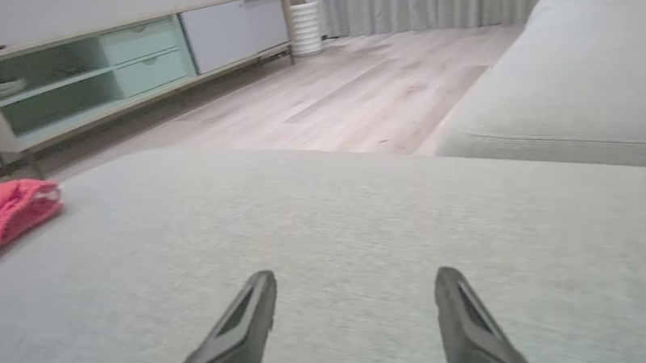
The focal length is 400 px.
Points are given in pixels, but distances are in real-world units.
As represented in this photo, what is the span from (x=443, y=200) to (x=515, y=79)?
1.425ft

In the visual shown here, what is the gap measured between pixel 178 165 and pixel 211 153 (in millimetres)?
43

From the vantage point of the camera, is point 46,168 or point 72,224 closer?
point 72,224

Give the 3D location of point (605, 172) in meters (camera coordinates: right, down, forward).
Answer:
(0.208, -0.008, 0.282)

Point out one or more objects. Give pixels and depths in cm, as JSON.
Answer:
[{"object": "low cabinet", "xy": [100, 74], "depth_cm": 198.3}]

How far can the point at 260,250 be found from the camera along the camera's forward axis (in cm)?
25.8

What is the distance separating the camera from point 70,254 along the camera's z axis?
0.315 m

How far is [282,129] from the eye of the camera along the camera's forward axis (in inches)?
70.77

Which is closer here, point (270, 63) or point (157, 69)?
point (157, 69)

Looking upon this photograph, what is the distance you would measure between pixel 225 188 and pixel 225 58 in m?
2.379

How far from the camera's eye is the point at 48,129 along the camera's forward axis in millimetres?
1803

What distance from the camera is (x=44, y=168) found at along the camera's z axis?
1915 mm

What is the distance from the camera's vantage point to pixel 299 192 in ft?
1.086

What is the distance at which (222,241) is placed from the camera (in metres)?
0.281

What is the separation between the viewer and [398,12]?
12.053 ft

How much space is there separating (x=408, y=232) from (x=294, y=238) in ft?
0.247

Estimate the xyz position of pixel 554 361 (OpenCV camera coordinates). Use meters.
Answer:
(0.092, 0.071, 0.142)

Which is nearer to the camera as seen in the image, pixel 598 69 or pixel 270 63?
pixel 598 69
